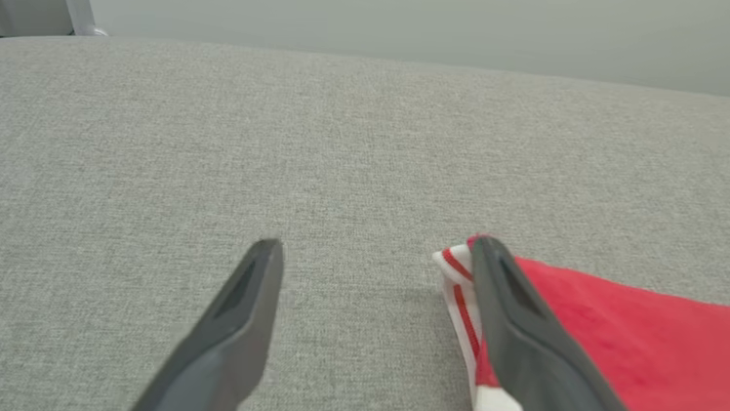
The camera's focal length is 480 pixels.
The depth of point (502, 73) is 0.410m.
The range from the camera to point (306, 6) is 0.599m.
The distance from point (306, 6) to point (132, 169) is 0.421m.
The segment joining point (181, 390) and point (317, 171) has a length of 0.202m.
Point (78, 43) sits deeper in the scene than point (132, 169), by 0.116m.
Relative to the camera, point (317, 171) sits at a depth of 0.263m.
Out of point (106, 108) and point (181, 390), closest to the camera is point (181, 390).
